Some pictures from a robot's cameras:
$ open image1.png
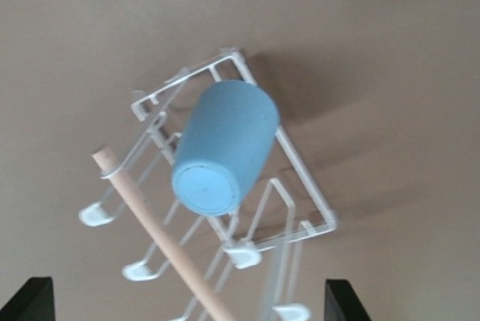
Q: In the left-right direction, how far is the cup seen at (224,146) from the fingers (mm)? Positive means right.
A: 15
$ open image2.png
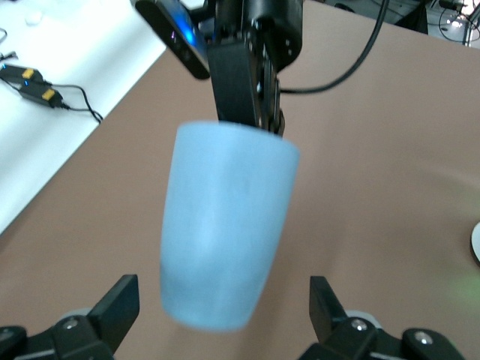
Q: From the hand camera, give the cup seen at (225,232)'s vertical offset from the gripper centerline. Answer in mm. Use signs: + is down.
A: -26
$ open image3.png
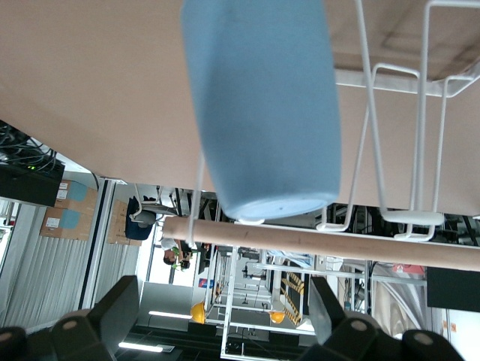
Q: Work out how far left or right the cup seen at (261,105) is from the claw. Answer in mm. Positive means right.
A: 18
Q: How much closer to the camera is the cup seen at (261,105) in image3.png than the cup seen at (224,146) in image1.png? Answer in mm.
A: 215
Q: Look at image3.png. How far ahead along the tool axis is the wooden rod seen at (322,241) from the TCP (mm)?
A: 13
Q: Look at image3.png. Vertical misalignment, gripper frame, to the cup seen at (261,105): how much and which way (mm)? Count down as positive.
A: -97
